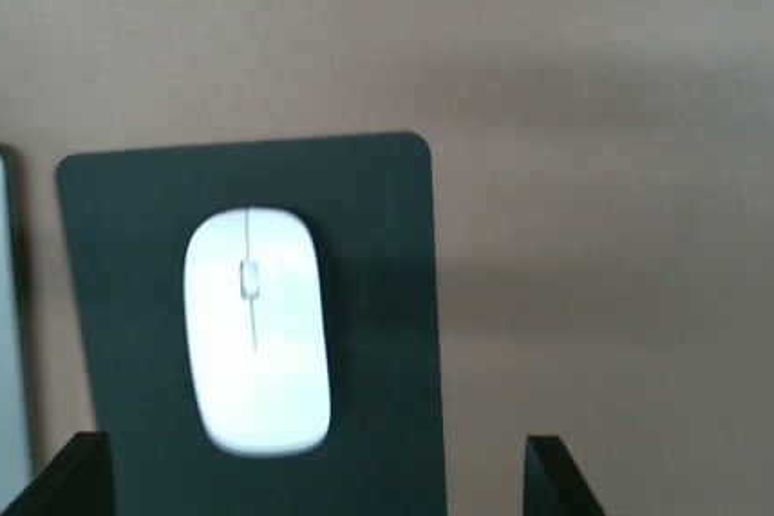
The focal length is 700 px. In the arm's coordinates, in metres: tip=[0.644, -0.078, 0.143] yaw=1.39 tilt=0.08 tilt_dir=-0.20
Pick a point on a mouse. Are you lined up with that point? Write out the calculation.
Mouse: at (254, 308)
Where the gripper would land: (339, 290)
Offset right in the picture ≈ -0.036 m
Offset up in the picture ≈ -0.004 m
Picture right, in the arm's axes = (cos(yaw), sin(yaw)) = (cos(1.39), sin(1.39)) = (0.180, 0.984)
Picture up, in the arm's axes = (-sin(yaw), cos(yaw)) = (-0.984, 0.180)
Move = offset right × picture right + offset up × picture up = -0.036 × (0.180, 0.984) + (-0.004) × (-0.984, 0.180) = (-0.003, -0.036) m
Target = tip + move = (0.644, -0.078) + (-0.003, -0.036) = (0.641, -0.114) m
Length of the move = √((-0.003)² + (-0.036)²) = 0.036 m
Lined up (within 0.02 m)? 0.036 ≥ 0.02, so no
